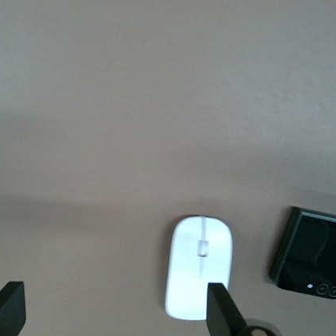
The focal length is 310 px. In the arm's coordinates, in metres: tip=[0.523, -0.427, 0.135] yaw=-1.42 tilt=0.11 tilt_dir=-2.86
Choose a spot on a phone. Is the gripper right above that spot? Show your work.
Phone: at (318, 253)
Going straight down, the gripper lands at: (122, 218)
Offset right in the picture ≈ 0.191 m
Offset up in the picture ≈ -0.037 m
Picture right, in the arm's axes = (cos(yaw), sin(yaw)) = (cos(-1.42), sin(-1.42)) = (0.150, -0.989)
Picture up, in the arm's axes = (-sin(yaw), cos(yaw)) = (0.989, 0.150)
Move = offset right · picture right + offset up · picture up = 0.191 · (0.150, -0.989) + (-0.037) · (0.989, 0.150) = (-0.008, -0.194) m
New position = tip + move = (0.523, -0.427) + (-0.008, -0.194) = (0.515, -0.621) m
Distance to move = √((-0.008)² + (-0.194)²) = 0.194 m
Lined up (within 0.02 m)? 0.194 ≥ 0.02, so no
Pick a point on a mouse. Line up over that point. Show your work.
Mouse: at (199, 255)
Going straight down, the gripper lands at: (122, 218)
Offset right in the picture ≈ 0.071 m
Offset up in the picture ≈ -0.031 m
Picture right, in the arm's axes = (cos(yaw), sin(yaw)) = (cos(-1.42), sin(-1.42)) = (0.150, -0.989)
Picture up, in the arm's axes = (-sin(yaw), cos(yaw)) = (0.989, 0.150)
Move = offset right · picture right + offset up · picture up = 0.071 · (0.150, -0.989) + (-0.031) · (0.989, 0.150) = (-0.020, -0.075) m
New position = tip + move = (0.523, -0.427) + (-0.020, -0.075) = (0.503, -0.502) m
Distance to move = √((-0.020)² + (-0.075)²) = 0.078 m
Lined up before the move (within 0.02 m)? 0.078 ≥ 0.02, so no
